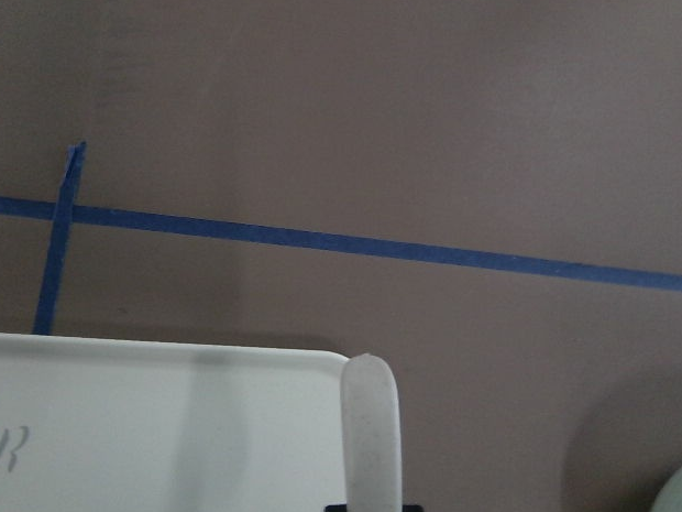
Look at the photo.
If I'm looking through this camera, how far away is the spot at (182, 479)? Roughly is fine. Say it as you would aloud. Eleven inches
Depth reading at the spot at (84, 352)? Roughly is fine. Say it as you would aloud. Eleven inches
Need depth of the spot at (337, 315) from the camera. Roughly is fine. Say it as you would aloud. Eleven inches
